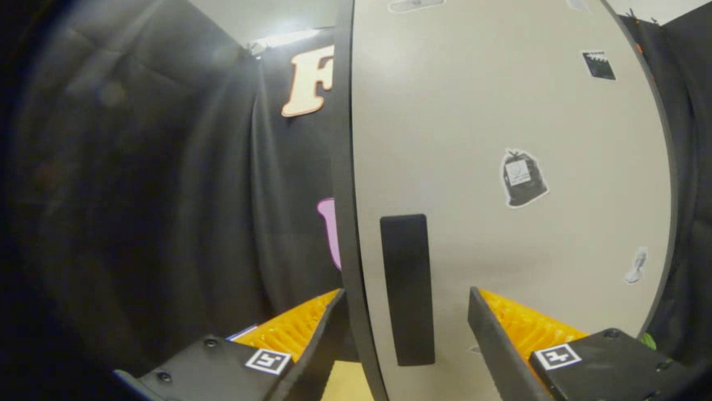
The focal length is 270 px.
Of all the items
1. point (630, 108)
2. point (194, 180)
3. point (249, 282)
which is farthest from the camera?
point (249, 282)

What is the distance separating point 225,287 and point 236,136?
0.573 metres

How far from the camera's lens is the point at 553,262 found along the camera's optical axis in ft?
0.550

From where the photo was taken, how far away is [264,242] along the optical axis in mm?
881

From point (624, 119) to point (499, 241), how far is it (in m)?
0.200

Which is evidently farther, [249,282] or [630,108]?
[249,282]

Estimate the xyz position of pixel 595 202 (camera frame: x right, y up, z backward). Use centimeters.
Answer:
(20.0, -0.5, -15.9)

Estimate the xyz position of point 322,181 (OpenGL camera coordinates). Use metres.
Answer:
(-0.108, 0.066, -0.840)

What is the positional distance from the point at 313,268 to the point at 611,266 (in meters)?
0.800

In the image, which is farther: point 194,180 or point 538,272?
point 194,180

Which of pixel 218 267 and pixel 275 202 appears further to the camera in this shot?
pixel 275 202

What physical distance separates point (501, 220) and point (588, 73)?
19.7cm

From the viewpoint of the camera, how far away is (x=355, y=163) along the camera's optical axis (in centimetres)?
20.0

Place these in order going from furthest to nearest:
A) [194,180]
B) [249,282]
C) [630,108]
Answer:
[249,282] > [194,180] > [630,108]

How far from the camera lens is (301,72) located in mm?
890

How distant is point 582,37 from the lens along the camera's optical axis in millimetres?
154

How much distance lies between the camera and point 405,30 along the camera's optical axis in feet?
0.639

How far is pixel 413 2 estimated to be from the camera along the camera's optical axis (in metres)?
0.195

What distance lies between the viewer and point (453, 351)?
182 mm

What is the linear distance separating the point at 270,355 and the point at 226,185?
0.838 meters

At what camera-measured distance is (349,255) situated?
195 millimetres

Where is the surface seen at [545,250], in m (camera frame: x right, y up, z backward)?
(0.147, -0.050, -0.169)

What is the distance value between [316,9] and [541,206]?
185.8 cm
